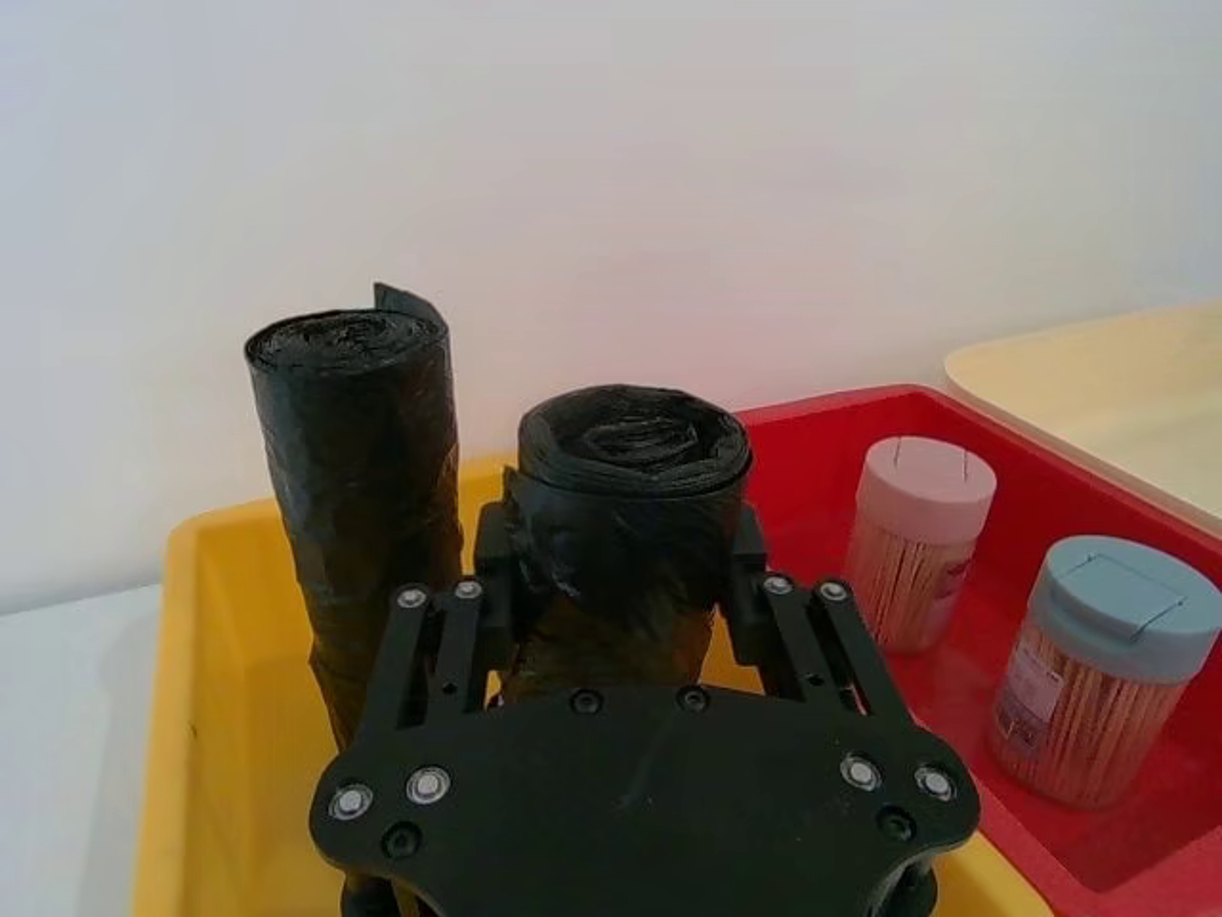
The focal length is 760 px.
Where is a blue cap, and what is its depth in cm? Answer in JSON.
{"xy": [1121, 606], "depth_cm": 22.6}
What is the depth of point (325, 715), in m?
0.293
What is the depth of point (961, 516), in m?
0.284
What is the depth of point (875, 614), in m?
0.316
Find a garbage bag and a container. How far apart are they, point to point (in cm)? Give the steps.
Garbage bag: pixel (625, 486), depth ≈ 14.4 cm
Container: pixel (923, 491), depth ≈ 28.5 cm
Gap in the image plane ≈ 11.6 cm
Depth gap = 28.5 - 14.4 = 14.1 cm
Total distance = sqrt(gap in the image plane^2 + depth gap^2) = sqrt(11.6^2 + 14.1^2) = 18.3 cm
